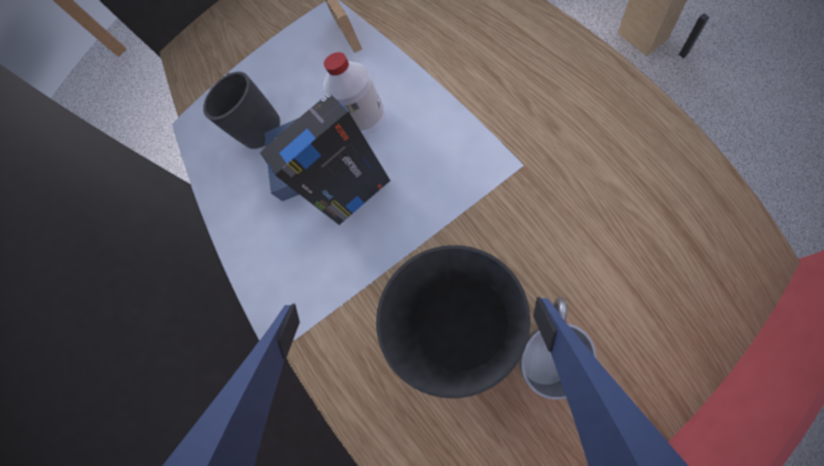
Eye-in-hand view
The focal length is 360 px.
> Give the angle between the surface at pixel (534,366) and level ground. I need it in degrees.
roughly 0°
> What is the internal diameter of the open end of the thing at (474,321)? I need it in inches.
roughly 5 inches
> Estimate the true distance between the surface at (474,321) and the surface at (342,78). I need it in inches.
roughly 14 inches
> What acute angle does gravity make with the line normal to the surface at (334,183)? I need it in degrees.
roughly 90°
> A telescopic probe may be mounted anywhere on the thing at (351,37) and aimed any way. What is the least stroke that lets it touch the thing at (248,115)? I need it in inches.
roughly 7 inches
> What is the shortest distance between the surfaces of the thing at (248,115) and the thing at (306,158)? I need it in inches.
roughly 7 inches
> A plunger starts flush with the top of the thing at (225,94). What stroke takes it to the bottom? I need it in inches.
roughly 4 inches
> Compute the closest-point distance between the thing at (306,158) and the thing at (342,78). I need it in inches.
roughly 2 inches
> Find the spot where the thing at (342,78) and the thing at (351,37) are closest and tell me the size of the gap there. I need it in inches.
roughly 5 inches
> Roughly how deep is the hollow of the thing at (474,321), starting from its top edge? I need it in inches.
roughly 6 inches
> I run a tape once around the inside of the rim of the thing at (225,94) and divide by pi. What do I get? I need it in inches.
roughly 3 inches
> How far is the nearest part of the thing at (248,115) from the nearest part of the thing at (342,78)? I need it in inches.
roughly 5 inches
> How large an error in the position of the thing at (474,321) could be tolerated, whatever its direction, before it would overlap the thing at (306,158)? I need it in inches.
roughly 6 inches
